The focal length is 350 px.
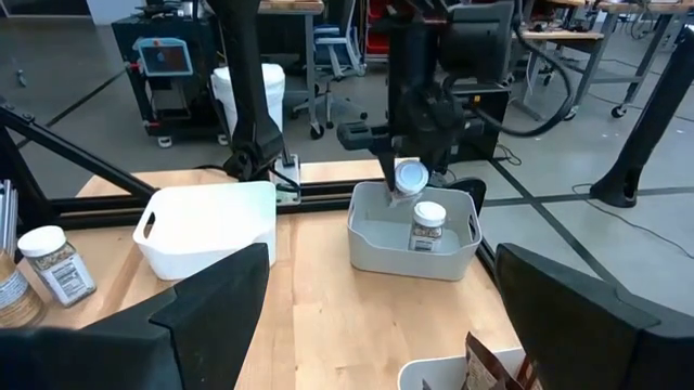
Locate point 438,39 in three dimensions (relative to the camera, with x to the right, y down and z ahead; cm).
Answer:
(9.7, -17.0, 37.5)

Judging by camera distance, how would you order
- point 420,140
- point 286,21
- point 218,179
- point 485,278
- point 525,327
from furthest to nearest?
point 286,21
point 218,179
point 485,278
point 420,140
point 525,327

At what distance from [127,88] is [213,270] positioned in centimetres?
447.3

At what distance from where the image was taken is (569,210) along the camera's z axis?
211.4cm

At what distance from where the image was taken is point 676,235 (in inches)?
75.54

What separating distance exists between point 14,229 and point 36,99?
12.875 ft

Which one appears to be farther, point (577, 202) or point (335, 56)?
point (335, 56)

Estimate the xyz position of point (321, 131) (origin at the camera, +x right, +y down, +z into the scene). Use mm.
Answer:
(-226, -548, 2939)

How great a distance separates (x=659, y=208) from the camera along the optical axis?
6.985 feet

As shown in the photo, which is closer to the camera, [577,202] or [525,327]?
[525,327]

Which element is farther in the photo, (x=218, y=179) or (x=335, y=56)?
(x=335, y=56)

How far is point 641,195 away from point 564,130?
3.467 ft

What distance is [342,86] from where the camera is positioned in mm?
3840

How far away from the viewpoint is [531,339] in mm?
87

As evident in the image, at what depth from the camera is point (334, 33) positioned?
2.885 m

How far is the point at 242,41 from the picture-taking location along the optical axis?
49.3cm

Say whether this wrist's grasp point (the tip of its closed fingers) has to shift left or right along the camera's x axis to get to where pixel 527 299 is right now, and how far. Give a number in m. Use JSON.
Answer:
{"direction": "right", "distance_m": 0.035}

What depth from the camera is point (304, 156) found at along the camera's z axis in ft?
8.543

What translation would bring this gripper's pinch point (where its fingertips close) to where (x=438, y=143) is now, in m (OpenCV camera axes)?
(0.091, -0.078, 0.283)

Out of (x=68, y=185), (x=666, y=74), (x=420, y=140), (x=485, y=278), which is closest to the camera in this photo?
(x=420, y=140)

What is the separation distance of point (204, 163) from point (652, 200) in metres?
2.964

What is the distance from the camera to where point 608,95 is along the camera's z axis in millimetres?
3777

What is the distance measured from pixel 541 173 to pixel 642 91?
2.106 meters

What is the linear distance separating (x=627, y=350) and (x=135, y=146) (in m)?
3.076

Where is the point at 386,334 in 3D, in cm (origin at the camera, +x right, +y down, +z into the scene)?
(5.0, 17.9, 45.4)

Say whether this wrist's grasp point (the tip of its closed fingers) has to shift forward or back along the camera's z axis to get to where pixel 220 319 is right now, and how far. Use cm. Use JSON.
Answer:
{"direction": "back", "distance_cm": 3.5}

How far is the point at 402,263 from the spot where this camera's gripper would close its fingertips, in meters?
0.422
